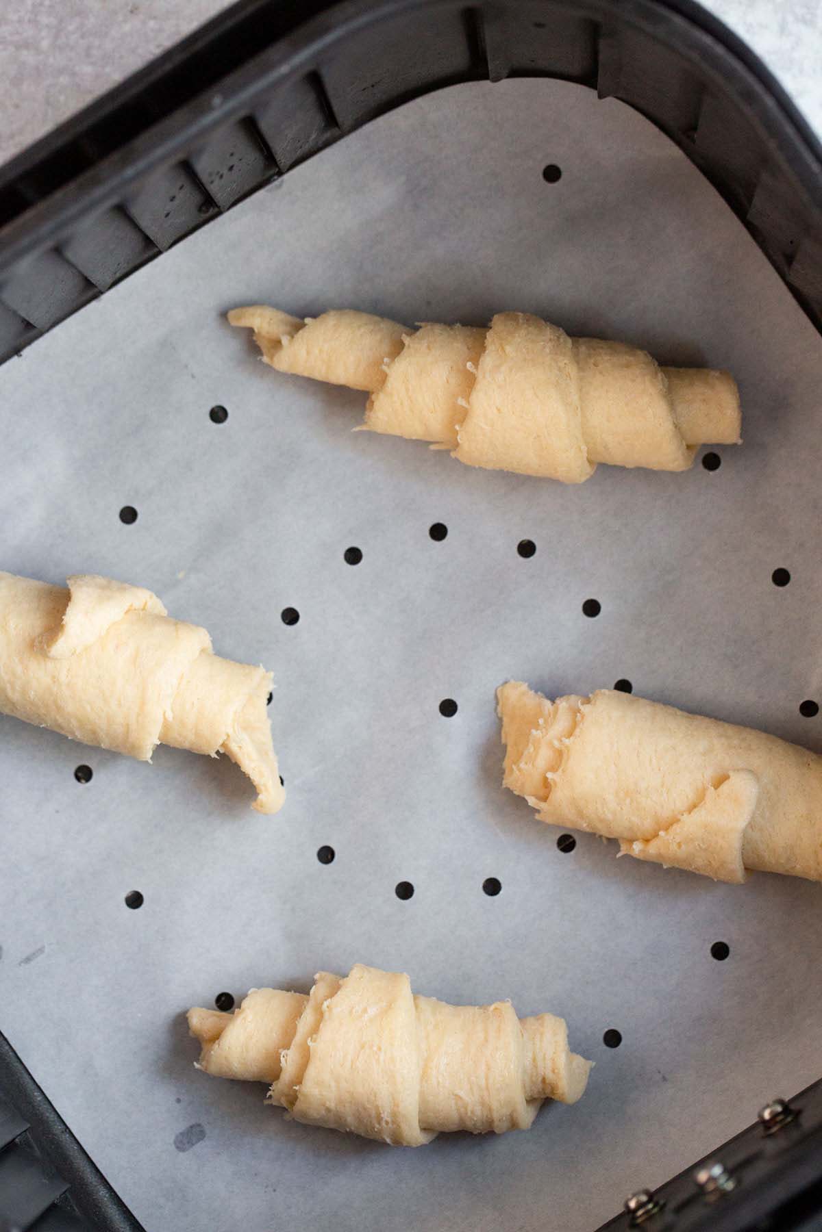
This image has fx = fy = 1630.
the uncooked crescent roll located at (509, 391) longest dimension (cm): 11.3
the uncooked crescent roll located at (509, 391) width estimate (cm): 3.5
